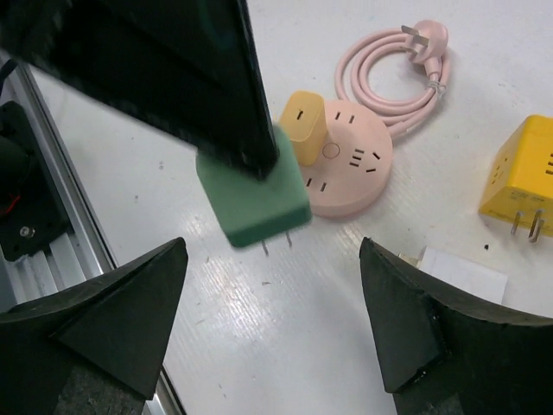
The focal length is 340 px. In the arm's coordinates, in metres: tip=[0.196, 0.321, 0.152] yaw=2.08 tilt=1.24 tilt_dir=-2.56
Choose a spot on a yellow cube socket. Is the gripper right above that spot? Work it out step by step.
Yellow cube socket: pixel (517, 198)
Going straight down, the gripper lands at: (313, 286)
Error right in the picture: about 0.146 m
Error up in the picture: about 0.049 m
Picture right, in the arm's axes = (cos(yaw), sin(yaw)) = (cos(2.08), sin(2.08)) = (-0.487, 0.873)
Picture up, in the arm's axes = (-sin(yaw), cos(yaw)) = (-0.873, -0.487)
Move = error right * picture right + error up * picture up = 0.146 * (-0.487, 0.873) + 0.049 * (-0.873, -0.487) = (-0.114, 0.104) m
Target = tip + move = (0.196, 0.321) + (-0.114, 0.104) = (0.082, 0.425) m
Distance to move = sqrt((-0.114)^2 + 0.104^2) = 0.154 m
Lined up (within 0.02 m)? 0.154 >= 0.02, so no
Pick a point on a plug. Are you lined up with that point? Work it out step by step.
Plug: pixel (425, 45)
Going straight down, the gripper lands at: (313, 286)
Error right in the picture: about 0.110 m
Error up in the picture: about 0.201 m
Picture right, in the arm's axes = (cos(yaw), sin(yaw)) = (cos(2.08), sin(2.08)) = (-0.487, 0.873)
Picture up, in the arm's axes = (-sin(yaw), cos(yaw)) = (-0.873, -0.487)
Move = error right * picture right + error up * picture up = 0.110 * (-0.487, 0.873) + 0.201 * (-0.873, -0.487) = (-0.229, -0.002) m
Target = tip + move = (0.196, 0.321) + (-0.229, -0.002) = (-0.033, 0.319) m
Distance to move = sqrt((-0.229)^2 + (-0.002)^2) = 0.229 m
Lined up (within 0.02 m)? 0.229 >= 0.02, so no
